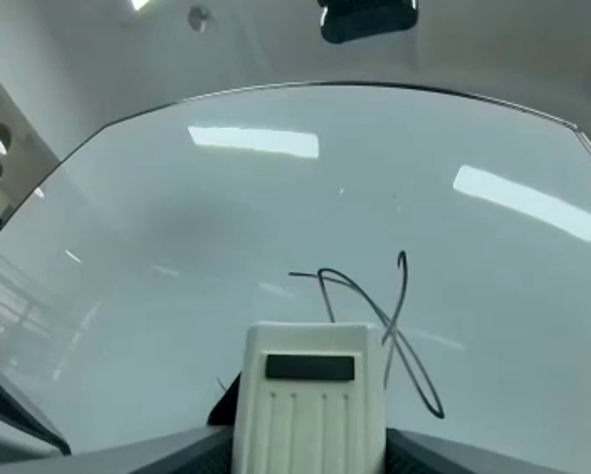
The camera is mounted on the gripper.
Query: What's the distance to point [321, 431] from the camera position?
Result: 67 millimetres
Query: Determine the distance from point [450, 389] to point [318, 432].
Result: 120 millimetres
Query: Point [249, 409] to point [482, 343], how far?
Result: 168 millimetres
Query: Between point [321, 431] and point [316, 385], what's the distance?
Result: 16 millimetres
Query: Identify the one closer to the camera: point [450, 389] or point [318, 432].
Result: point [318, 432]
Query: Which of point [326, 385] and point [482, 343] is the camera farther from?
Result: point [482, 343]
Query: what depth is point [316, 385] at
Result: 78 millimetres
